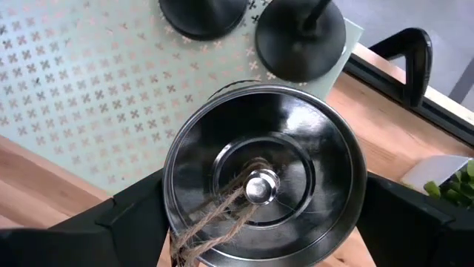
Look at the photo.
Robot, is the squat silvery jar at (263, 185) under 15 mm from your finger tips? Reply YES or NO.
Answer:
NO.
